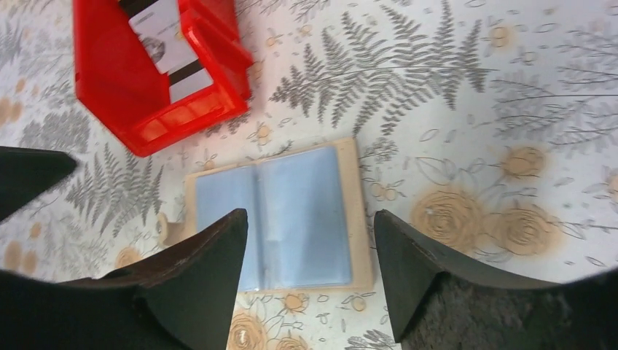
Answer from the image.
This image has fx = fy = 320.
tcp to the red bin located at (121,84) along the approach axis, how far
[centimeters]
Something like 15.3 centimeters.

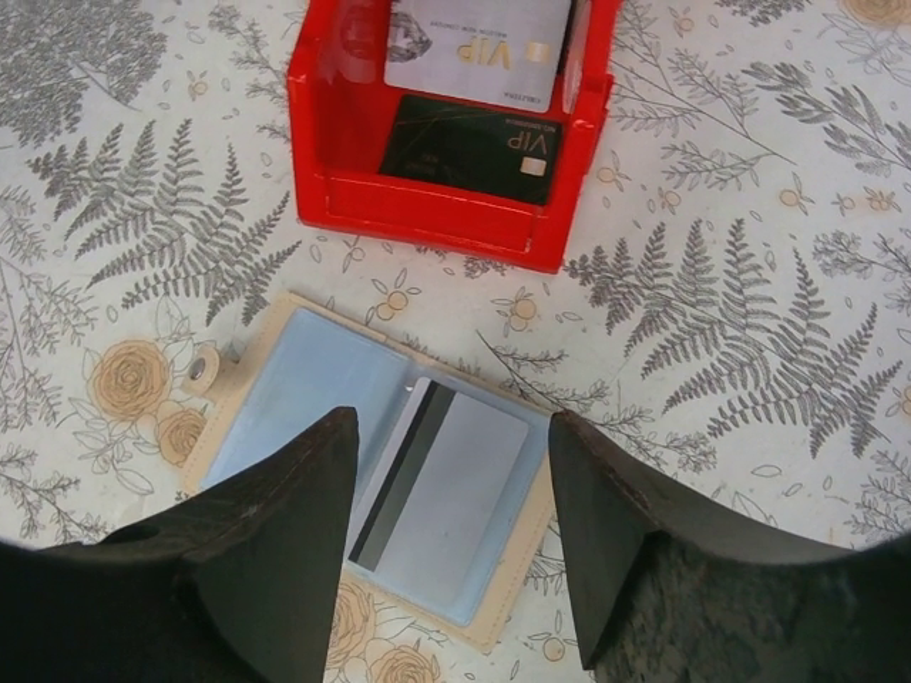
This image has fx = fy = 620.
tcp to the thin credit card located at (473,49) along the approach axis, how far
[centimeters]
Something like 22.7 centimeters.

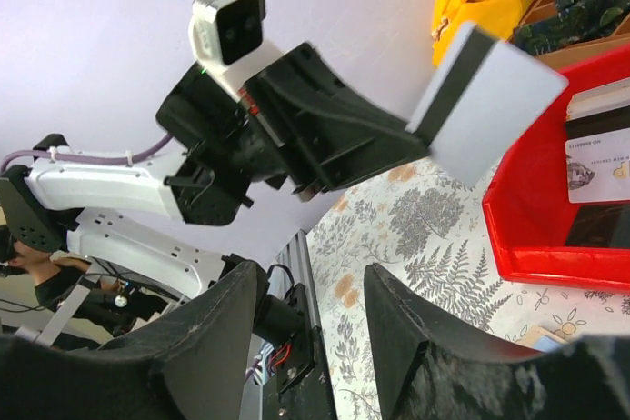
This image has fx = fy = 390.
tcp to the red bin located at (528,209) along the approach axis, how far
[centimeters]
Something like 13.2 centimeters.

